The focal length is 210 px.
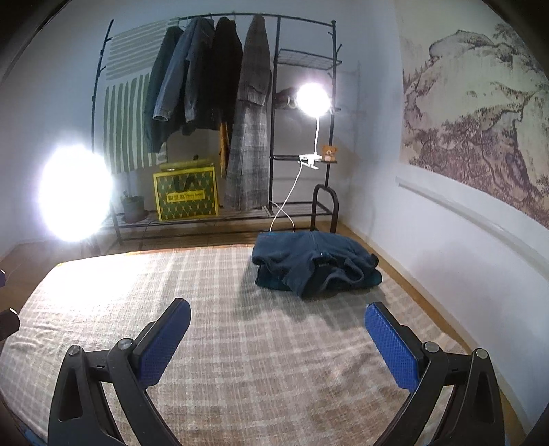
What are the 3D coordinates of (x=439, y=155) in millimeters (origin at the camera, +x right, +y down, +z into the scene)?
(791, -398, 724)

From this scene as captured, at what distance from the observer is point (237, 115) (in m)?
0.807

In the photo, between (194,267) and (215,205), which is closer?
(194,267)

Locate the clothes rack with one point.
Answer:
(274, 103)

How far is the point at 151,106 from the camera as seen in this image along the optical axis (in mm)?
673

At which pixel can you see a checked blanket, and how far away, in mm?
(212, 308), 392 mm

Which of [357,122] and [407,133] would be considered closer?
[407,133]

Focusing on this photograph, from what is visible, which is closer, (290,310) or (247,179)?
(290,310)

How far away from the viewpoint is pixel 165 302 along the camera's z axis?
382 mm

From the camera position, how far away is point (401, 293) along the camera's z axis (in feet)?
1.442

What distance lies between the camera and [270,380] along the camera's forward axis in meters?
0.265

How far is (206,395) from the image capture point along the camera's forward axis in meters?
0.229

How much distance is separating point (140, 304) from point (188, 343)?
150mm

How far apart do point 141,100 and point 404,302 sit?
1421 mm

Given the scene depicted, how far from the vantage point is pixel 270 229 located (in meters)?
1.583

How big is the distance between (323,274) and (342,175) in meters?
1.434

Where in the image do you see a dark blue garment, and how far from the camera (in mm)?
(314, 262), 469 mm

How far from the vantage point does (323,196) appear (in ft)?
5.296

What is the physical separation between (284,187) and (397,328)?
157.7cm

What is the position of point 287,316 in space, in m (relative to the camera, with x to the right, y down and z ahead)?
(0.026, 0.151, 0.387)
